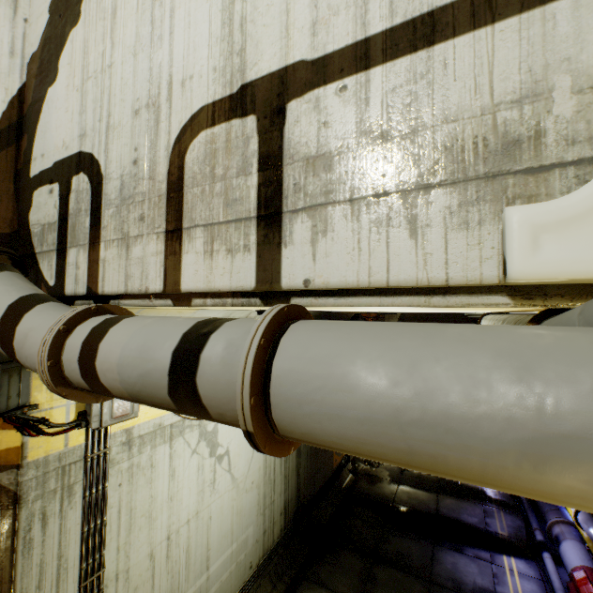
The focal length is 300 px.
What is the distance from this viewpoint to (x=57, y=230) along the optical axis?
3052 millimetres

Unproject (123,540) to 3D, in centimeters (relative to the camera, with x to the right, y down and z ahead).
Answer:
(-253, 358, 438)

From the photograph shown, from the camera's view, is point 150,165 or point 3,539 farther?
point 3,539

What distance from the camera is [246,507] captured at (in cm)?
695

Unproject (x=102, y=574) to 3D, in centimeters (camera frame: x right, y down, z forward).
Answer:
(-265, 380, 408)

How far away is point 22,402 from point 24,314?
6.63 ft

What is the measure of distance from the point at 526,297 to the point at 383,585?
10076mm

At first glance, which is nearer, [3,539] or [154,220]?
[154,220]

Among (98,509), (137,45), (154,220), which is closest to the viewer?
(154,220)

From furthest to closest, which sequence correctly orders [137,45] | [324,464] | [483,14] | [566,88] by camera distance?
[324,464], [137,45], [483,14], [566,88]

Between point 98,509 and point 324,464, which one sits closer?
point 98,509

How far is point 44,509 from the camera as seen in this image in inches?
140

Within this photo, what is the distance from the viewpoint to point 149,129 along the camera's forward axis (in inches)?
96.1

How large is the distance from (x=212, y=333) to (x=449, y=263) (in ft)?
3.69

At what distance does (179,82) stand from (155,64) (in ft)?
1.28

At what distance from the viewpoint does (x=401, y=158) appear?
150cm

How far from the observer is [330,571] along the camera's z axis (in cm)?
825

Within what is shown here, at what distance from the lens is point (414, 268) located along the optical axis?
1443mm

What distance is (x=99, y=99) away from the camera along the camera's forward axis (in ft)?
9.21

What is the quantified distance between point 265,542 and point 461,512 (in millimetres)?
7592

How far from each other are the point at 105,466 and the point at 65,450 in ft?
2.08

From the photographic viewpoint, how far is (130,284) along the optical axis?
2451 millimetres

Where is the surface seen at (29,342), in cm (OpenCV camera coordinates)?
(-174, 30, 196)
